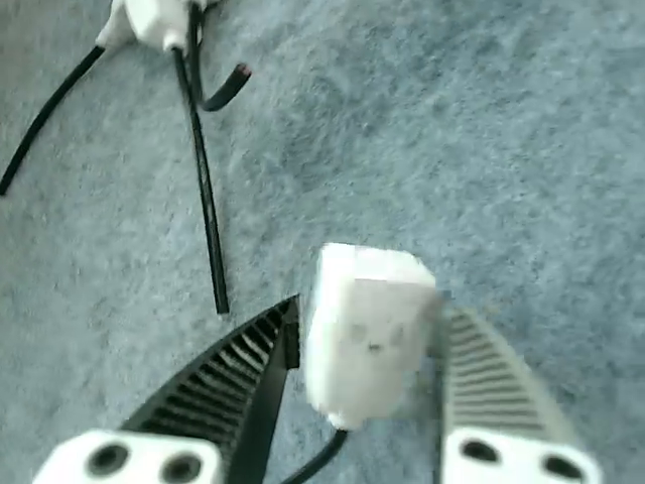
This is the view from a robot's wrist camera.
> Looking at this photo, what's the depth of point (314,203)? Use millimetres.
189mm
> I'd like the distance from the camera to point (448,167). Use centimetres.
16.8cm
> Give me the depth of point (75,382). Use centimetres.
23.1cm
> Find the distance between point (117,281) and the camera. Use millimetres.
231mm
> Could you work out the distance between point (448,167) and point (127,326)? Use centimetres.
16.6cm
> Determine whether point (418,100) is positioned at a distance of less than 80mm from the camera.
no
